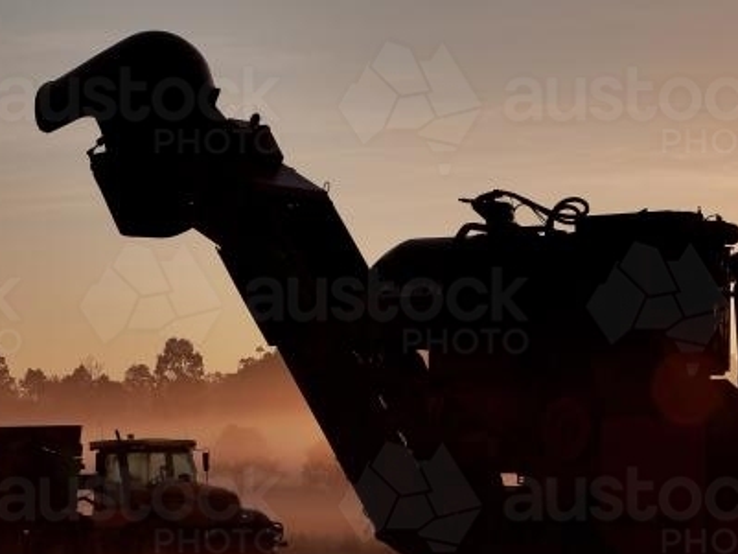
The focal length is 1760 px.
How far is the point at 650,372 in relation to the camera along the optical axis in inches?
651

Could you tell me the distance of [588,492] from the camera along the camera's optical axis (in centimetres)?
1687

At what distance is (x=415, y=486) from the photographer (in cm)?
1764

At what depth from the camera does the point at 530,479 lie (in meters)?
17.3

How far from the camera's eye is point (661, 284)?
16545mm

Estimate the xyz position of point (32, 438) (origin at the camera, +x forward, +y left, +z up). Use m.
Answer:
(35.70, 6.67, -3.24)

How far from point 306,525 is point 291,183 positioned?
2398 inches

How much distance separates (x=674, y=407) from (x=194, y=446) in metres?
19.6

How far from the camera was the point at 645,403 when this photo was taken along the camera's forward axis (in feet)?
54.4

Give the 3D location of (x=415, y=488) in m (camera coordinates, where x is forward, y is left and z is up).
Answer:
(17.64, -0.46, -2.13)

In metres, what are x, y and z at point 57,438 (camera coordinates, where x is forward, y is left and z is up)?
(35.78, 6.18, -3.25)

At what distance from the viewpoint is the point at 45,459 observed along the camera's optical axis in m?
35.4

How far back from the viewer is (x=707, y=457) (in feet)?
53.5

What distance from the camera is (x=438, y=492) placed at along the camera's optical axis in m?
17.6
